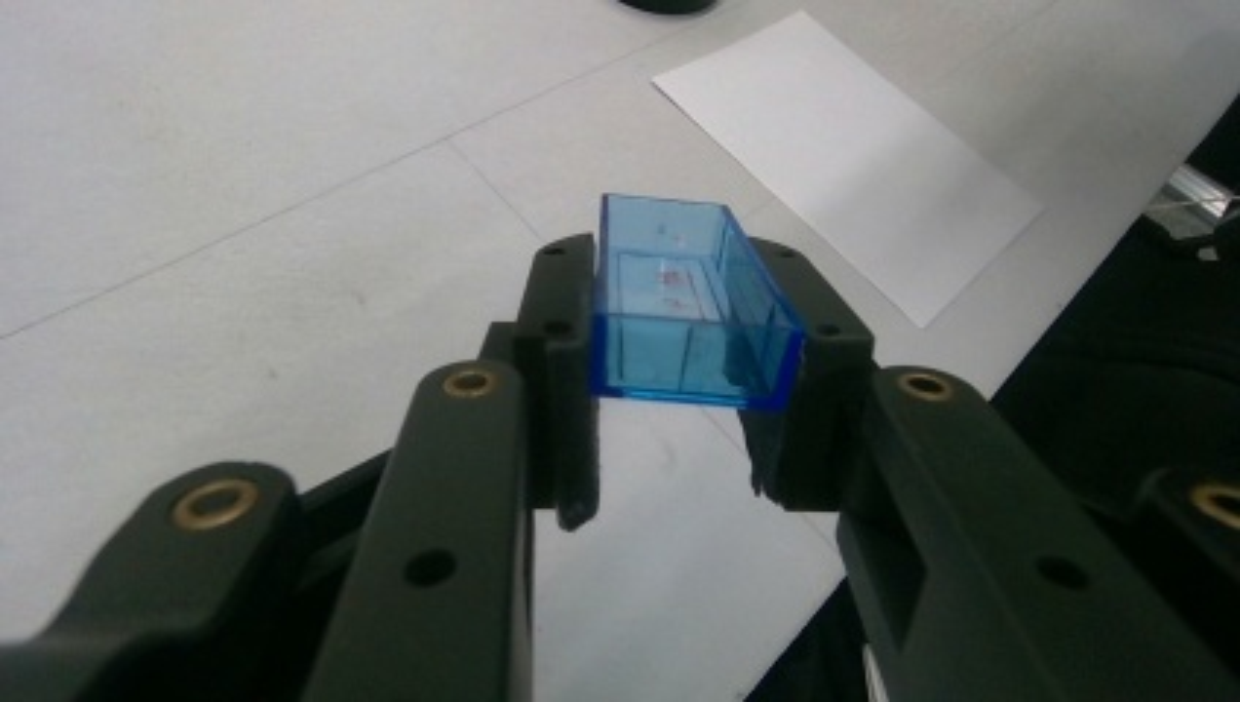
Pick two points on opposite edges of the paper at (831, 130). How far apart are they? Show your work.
Physical size ≈ 14.6 cm
Endpoints: (737, 44), (981, 267)
Size in the image = √((981 − 737)² + (267 − 44)²) = 331 px
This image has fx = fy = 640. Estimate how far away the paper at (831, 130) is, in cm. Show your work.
Distance = focal length × physical size ÷ size in the image = 640 × 14.6 ÷ 331 = 28.2 cm
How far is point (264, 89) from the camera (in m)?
0.23
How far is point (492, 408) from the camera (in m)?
0.07
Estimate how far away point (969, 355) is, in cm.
23.4
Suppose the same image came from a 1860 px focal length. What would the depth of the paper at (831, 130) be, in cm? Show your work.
Distance = focal length × physical size ÷ size in the image = 1860 × 14.6 ÷ 331 = 82.0 cm
